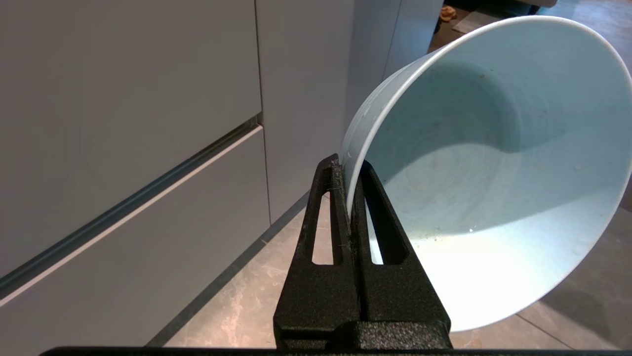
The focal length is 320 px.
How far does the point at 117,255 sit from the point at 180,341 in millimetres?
360

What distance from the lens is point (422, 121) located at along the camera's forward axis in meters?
0.190

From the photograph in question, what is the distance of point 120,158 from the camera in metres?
0.373

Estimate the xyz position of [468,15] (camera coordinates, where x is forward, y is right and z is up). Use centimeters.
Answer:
(214.6, 105.6, 112.4)

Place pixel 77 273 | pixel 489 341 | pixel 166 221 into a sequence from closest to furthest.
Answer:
pixel 77 273 → pixel 166 221 → pixel 489 341

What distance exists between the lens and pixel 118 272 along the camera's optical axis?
455 millimetres

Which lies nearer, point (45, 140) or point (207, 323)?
point (45, 140)

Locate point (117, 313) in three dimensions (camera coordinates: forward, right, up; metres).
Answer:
(0.491, -0.300, -0.202)

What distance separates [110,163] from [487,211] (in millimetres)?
382

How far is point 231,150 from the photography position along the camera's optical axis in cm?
52.7

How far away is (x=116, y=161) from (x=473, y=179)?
371mm

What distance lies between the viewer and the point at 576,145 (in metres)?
0.166

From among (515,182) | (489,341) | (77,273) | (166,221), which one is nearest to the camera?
(515,182)

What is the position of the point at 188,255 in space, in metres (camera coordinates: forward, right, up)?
(0.573, -0.222, -0.131)

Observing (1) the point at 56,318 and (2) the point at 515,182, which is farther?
(1) the point at 56,318

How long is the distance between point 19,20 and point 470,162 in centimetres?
34.8

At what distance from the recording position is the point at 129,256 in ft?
1.498

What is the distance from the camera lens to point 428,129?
194mm

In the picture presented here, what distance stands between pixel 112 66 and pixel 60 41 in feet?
0.154

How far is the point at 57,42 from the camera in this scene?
27.3 cm

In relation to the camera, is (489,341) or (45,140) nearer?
(45,140)

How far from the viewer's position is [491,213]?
0.202m

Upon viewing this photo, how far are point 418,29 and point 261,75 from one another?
0.665m
